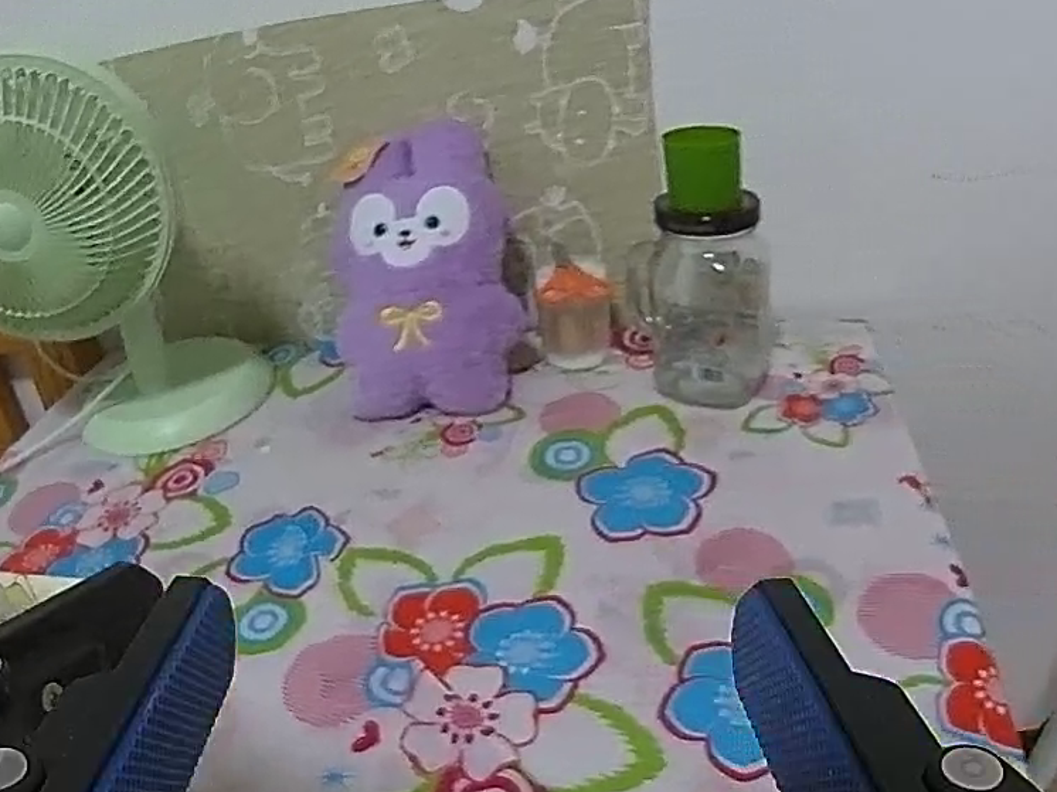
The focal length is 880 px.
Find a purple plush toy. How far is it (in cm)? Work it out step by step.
Position in the image: (428, 326)
Edges: (337, 272), (500, 265)
Apparent span = sqrt((500 - 337)^2 + (272 - 265)^2) = 163 px
Real span ≈ 12.1 cm
Distance from the camera = focal length * real span / apparent span = 880 * 12.1 / 163 = 65.3 cm
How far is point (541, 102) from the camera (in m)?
0.659
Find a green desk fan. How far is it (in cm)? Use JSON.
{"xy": [34, 191], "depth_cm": 50.6}
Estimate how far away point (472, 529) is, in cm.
51.4
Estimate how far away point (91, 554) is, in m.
0.535
